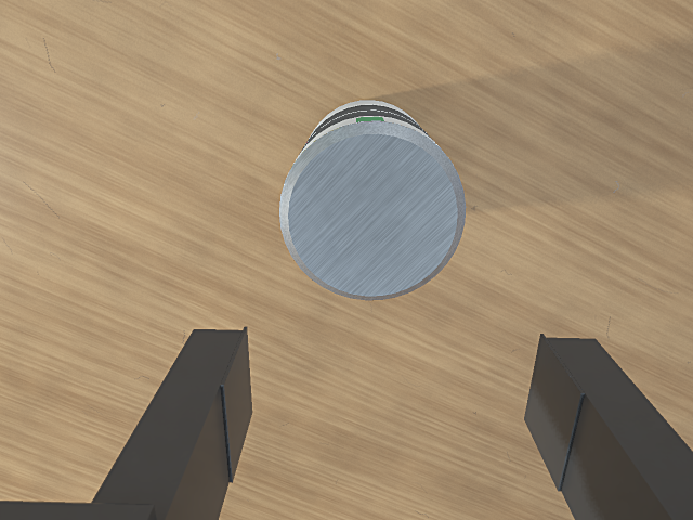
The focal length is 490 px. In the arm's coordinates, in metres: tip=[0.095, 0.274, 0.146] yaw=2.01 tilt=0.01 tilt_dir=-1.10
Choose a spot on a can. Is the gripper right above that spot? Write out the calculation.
Can: pixel (371, 204)
Spot straight below the gripper: (376, 238)
Error right in the image ≈ -0.002 m
Error up in the image ≈ 0.014 m
Image right, in the arm's axes = (cos(yaw), sin(yaw)) = (cos(2.01), sin(2.01)) = (-0.425, 0.905)
Image up, in the arm's axes = (-sin(yaw), cos(yaw)) = (-0.905, -0.425)
Move = error right · image right + error up · image up = -0.002 · (-0.425, 0.905) + 0.014 · (-0.905, -0.425) = (-0.012, -0.008) m
Target = tip + move = (0.095, 0.274) + (-0.012, -0.008) = (0.083, 0.266) m
Length of the move = √((-0.012)² + (-0.008)²) = 0.014 m
Lined up (within 0.02 m)? 0.014 < 0.02, so yes
